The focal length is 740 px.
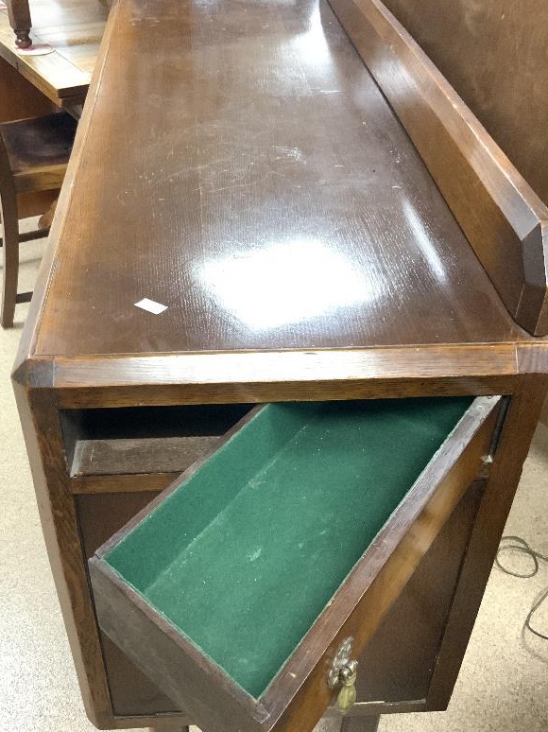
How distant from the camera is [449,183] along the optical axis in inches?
34.4

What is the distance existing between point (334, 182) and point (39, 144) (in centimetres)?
151

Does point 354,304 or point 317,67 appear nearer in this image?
point 354,304

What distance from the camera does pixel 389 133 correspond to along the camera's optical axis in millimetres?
1049

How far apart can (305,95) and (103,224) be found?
49 centimetres

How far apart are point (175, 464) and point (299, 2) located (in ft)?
4.14

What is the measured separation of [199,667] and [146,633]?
0.17ft

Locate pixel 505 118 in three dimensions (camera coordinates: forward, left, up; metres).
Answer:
(1.33, -0.40, 0.43)

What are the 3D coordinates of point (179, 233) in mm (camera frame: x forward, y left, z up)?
(811, 102, 144)

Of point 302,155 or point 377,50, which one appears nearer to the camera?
point 302,155

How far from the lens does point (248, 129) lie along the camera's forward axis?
105cm

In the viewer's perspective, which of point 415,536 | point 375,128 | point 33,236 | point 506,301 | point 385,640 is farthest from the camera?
point 33,236

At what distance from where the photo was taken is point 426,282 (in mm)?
749

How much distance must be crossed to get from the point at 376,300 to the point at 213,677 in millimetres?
396

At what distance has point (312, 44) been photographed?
1.36 m

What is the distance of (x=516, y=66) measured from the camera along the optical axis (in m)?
1.27

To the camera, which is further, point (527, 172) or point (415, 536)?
point (527, 172)

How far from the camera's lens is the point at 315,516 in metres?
0.68

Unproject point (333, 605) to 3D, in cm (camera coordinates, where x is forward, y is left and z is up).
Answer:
(48, -4, -16)

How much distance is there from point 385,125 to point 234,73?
31cm

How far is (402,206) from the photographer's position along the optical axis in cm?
88

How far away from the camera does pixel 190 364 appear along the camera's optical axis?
0.64m

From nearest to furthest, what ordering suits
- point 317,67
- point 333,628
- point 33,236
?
point 333,628 → point 317,67 → point 33,236
